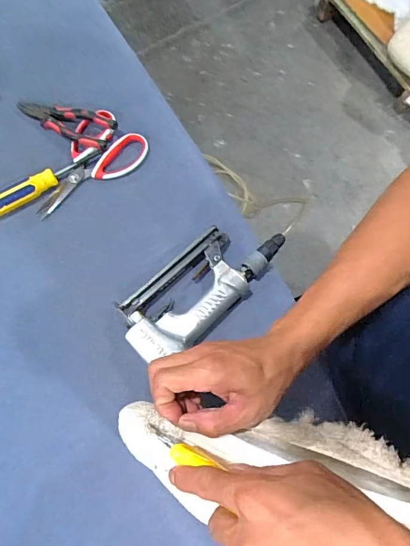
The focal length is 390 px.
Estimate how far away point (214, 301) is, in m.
0.50
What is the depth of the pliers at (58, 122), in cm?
58.0
